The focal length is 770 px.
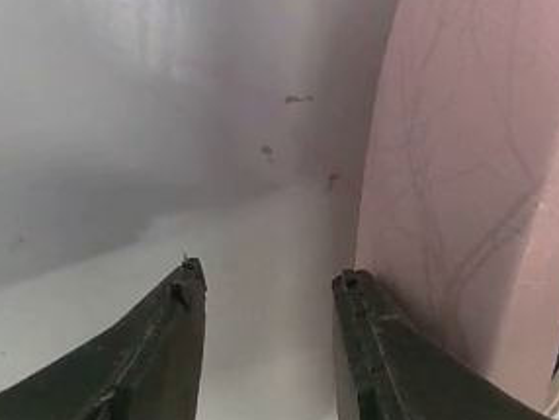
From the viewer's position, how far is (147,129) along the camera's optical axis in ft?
0.490

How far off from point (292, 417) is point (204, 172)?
85 millimetres

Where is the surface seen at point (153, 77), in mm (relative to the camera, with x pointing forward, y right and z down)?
(144, -24, -25)

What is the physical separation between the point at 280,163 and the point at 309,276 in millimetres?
35

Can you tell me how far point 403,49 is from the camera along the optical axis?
0.449 feet

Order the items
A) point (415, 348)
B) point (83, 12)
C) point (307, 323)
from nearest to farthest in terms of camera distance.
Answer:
1. point (415, 348)
2. point (83, 12)
3. point (307, 323)

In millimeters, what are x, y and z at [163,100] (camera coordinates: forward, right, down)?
(148, -22, -21)

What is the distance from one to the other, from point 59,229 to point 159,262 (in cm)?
2.4

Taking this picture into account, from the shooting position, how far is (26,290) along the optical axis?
0.154 m

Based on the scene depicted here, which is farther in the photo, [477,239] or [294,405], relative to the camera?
[294,405]

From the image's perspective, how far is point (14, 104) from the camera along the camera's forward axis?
13.5cm

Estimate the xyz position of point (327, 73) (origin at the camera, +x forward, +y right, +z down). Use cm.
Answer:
(16.3, 1.0, -2.9)

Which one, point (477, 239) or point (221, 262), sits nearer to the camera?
point (477, 239)

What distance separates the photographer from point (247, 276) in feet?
0.590

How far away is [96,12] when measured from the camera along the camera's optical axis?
13.4cm

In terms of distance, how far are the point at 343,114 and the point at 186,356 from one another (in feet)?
0.229

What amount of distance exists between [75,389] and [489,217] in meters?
0.063

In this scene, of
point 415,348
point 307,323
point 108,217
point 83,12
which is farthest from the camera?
point 307,323

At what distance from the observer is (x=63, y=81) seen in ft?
0.449

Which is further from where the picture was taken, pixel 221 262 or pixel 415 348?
pixel 221 262

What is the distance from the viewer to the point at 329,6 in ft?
0.509

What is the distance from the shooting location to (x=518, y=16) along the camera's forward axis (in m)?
0.109

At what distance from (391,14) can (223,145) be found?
46 mm
